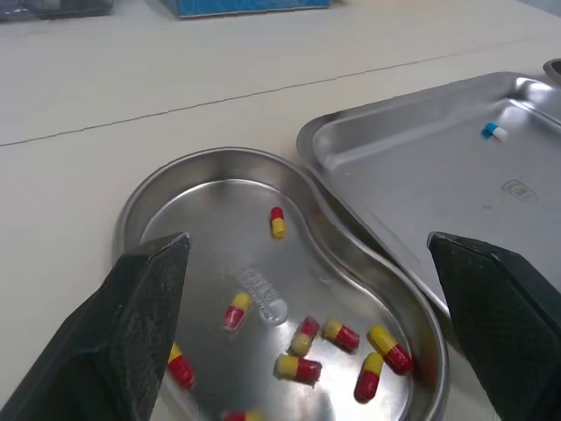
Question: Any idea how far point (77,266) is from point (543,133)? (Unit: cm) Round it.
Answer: Close to 39 centimetres.

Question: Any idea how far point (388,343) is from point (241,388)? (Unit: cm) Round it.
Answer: Close to 7 centimetres.

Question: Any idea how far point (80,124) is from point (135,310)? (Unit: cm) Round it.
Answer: Close to 23 centimetres.

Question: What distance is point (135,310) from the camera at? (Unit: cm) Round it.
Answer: 6 centimetres or so.

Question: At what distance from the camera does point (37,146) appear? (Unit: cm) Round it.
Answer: 22 centimetres or so.

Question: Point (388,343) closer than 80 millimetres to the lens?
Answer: no

